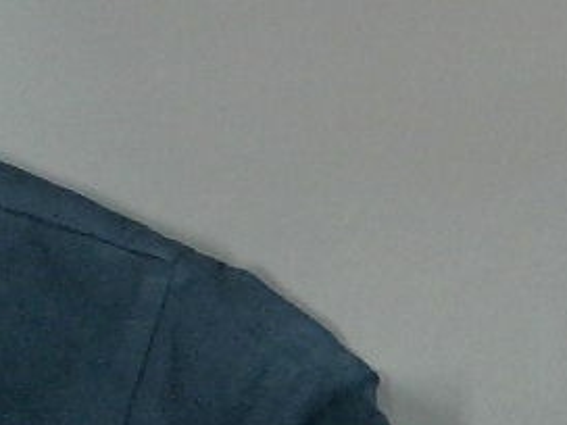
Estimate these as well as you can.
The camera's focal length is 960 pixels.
### Please tell me the depth of the spot at pixel (x=376, y=303) as seen from the camera. Reply in plain English.
Depth: 282 millimeters.

### Find the distance between the spot at pixel (x=534, y=363) and the spot at pixel (x=190, y=38). Reply in plain English.
Just about 146 millimeters.

### Let me know the depth of the spot at pixel (x=84, y=5). Reply in plain English.
About 317 millimeters from the camera.

### i need the depth for the spot at pixel (x=96, y=282)
Reply in plain English.
Maybe 296 millimeters.

### depth of the spot at pixel (x=190, y=38)
Reply in plain English.
312 millimeters, roughly.

